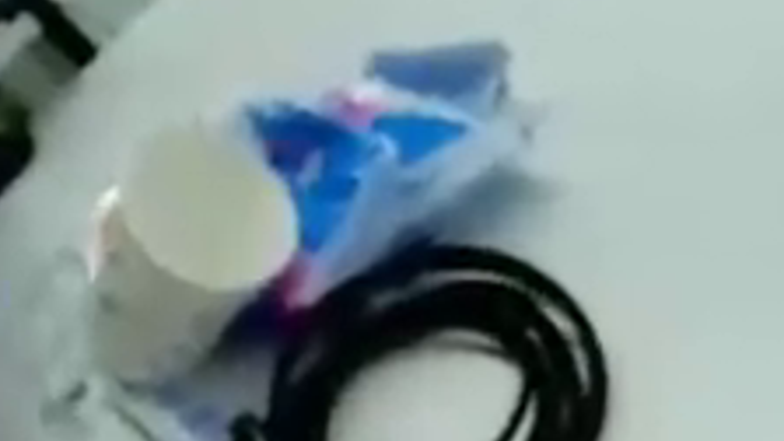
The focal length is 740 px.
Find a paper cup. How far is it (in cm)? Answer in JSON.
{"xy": [197, 232], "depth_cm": 24.3}
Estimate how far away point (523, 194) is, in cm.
27.3
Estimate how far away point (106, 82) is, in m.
0.70
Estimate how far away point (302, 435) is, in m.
0.24
